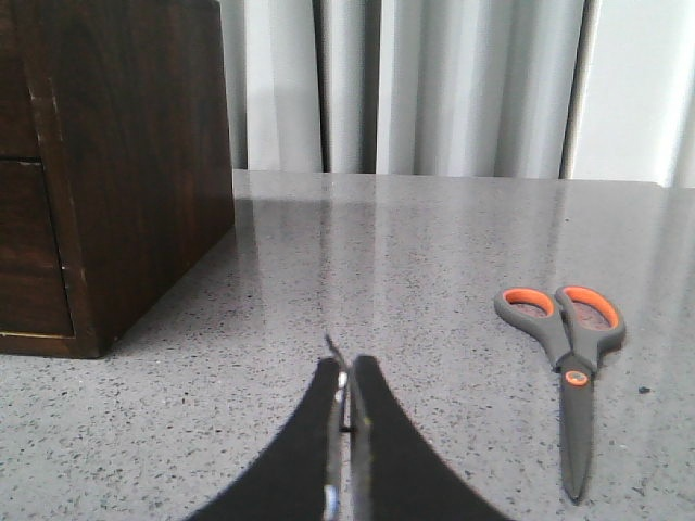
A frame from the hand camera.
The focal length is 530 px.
Q1. In three-dimensional space, how far apart are the scissors near [572, 364] and the dark brown wooden cabinet near [131, 163]?
A1. About 28.3 centimeters.

Q2. For this image, determine the depth of the scissors near [572, 364].
A2. About 29.5 centimeters.

Q3. How much more distant from the viewpoint is the spot at pixel [451, 131] than the speckled grey countertop near [413, 282]?
A3. About 33.3 centimeters.

Q4. how about the dark brown wooden cabinet near [131, 163], is it farther than 20 centimeters from the camera
Reply YES or NO.
A4. YES.

Q5. i need the depth for the spot at pixel [443, 62]
A5. About 71.1 centimeters.

Q6. The spot at pixel [487, 115] or the spot at pixel [521, 457], farther from camera?
A6. The spot at pixel [487, 115].

